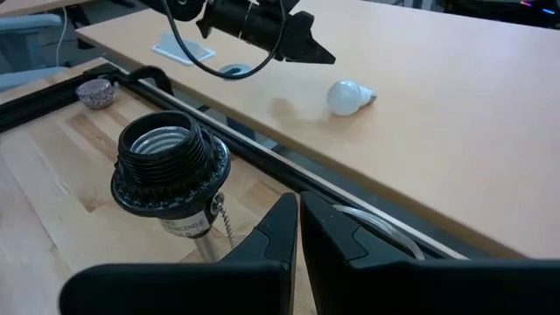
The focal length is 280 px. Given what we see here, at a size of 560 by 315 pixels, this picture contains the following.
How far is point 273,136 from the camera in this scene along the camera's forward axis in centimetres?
46.8

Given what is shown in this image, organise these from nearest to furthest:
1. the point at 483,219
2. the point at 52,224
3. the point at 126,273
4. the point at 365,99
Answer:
the point at 126,273, the point at 483,219, the point at 52,224, the point at 365,99

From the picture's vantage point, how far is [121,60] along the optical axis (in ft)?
2.466

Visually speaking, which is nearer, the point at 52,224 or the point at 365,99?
the point at 52,224

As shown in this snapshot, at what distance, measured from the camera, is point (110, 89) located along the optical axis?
55.9 centimetres

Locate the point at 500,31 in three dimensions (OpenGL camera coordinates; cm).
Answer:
(56.8, 31.2, -71.7)

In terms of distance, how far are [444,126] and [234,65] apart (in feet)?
1.439

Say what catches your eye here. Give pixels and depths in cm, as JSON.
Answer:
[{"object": "black socket", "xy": [172, 164], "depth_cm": 11.6}]

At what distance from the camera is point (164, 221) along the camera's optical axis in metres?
0.137

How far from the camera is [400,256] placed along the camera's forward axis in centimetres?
6.0

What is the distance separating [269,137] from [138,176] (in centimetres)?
36.1

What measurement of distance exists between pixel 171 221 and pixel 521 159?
0.467 m

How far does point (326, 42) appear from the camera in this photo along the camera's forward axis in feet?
2.345

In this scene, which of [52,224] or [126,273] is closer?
[126,273]

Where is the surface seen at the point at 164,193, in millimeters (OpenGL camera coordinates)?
(-47, -16, -117)

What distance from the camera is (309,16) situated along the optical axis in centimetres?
39.0

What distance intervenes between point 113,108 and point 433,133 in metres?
0.579

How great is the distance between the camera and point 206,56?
68.2cm
